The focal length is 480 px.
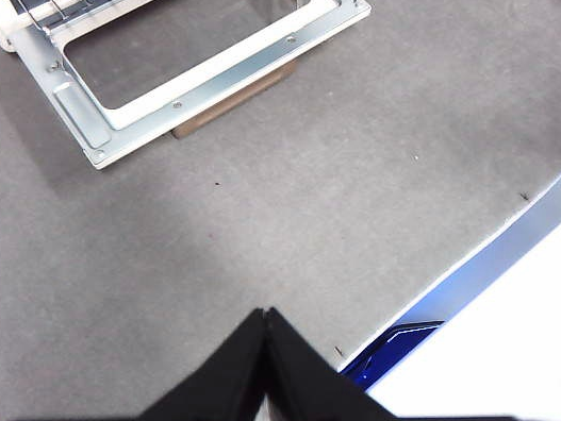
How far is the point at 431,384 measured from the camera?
1.219 ft

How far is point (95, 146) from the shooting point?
1.260ft

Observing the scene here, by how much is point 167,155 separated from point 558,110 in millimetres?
375

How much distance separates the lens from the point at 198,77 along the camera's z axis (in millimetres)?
420

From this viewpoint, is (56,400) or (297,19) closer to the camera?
(56,400)

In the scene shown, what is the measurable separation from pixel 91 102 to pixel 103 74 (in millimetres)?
81

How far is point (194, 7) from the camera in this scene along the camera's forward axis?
1.664 ft

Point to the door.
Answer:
[203, 62]

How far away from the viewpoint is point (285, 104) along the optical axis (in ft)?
1.53

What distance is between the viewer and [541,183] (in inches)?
17.59

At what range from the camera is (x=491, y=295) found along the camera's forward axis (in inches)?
15.93

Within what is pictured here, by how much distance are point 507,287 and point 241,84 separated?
0.28 metres

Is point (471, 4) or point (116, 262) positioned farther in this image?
point (471, 4)

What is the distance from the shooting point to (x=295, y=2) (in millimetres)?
515

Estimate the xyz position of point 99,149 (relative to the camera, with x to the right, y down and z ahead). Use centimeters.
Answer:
(-14.4, -4.9, 38.3)

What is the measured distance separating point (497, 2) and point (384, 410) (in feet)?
1.83

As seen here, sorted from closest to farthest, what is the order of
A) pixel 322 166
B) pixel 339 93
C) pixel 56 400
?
1. pixel 56 400
2. pixel 322 166
3. pixel 339 93

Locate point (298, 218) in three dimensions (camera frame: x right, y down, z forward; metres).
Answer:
(0.016, 0.007, 0.420)

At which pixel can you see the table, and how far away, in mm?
(342, 182), 437 mm
